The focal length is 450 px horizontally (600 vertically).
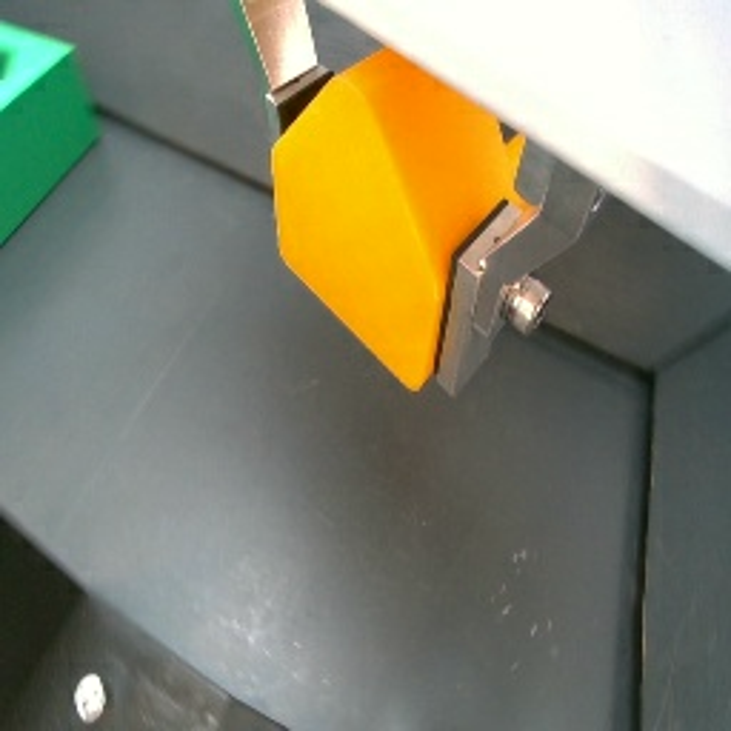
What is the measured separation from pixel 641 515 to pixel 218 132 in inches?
12.45

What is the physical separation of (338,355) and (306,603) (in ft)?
0.341

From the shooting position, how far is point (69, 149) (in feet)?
1.021

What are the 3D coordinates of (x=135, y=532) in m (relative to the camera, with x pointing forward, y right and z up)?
(0.204, -0.102, -0.058)

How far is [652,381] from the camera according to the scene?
25.4 centimetres

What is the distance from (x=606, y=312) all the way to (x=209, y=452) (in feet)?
0.747

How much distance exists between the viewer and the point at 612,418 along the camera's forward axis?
0.248 meters

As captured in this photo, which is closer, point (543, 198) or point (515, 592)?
point (543, 198)

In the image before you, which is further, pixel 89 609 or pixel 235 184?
pixel 235 184

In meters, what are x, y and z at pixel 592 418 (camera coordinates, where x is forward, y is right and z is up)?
(0.247, 0.131, -0.022)

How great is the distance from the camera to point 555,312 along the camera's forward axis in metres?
0.263

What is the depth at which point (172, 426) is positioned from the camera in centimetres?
22.9

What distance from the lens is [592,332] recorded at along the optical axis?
0.259 meters

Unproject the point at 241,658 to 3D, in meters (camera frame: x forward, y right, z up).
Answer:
(0.183, -0.048, -0.091)

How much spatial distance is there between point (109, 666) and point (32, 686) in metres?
0.026

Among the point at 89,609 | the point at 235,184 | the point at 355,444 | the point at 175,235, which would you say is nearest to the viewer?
the point at 89,609

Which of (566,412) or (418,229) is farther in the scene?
(566,412)

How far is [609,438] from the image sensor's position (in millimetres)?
242

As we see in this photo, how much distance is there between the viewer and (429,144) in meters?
0.115

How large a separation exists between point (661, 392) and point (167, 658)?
0.263 metres

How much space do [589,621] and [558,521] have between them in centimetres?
3.6

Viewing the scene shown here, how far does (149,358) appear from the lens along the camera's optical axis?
248 mm

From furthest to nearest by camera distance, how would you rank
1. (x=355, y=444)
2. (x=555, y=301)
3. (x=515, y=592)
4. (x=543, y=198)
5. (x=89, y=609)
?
(x=555, y=301) > (x=355, y=444) > (x=515, y=592) > (x=89, y=609) > (x=543, y=198)
